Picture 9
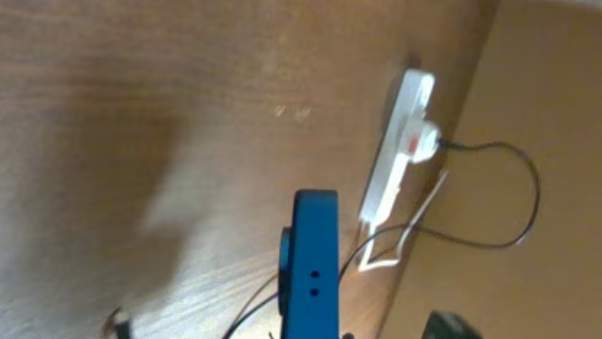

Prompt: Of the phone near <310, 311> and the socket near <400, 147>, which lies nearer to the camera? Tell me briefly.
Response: Closer: the phone

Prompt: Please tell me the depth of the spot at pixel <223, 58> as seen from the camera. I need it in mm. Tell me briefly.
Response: I'd say 309 millimeters.

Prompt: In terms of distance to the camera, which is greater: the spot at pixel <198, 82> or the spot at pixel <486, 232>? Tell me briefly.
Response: Probably the spot at pixel <486, 232>.

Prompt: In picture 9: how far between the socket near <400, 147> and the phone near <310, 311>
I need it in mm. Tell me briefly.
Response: roughly 531 millimeters

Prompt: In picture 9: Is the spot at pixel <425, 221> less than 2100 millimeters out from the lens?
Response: yes

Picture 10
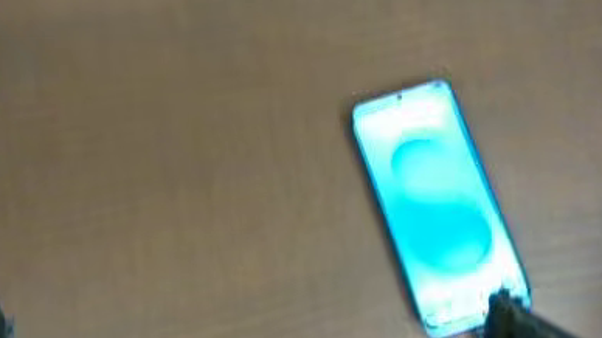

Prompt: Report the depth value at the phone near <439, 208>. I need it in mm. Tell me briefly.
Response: I'd estimate 354 millimeters.

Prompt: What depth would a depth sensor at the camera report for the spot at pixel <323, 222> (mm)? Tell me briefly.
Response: 356 millimeters or so.

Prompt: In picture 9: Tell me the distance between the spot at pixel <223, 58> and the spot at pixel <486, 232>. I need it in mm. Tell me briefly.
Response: Around 793 millimeters, point to point.

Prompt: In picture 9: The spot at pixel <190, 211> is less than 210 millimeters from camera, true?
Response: no

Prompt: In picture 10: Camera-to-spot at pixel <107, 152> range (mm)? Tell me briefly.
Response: 354 millimeters.

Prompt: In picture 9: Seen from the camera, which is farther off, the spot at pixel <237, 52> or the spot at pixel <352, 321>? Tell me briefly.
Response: Probably the spot at pixel <352, 321>.

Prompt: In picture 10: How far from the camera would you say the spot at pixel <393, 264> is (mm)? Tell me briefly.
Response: Roughly 355 millimeters.

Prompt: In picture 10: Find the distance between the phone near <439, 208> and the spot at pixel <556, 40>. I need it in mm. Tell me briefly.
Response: Roughly 162 millimeters.

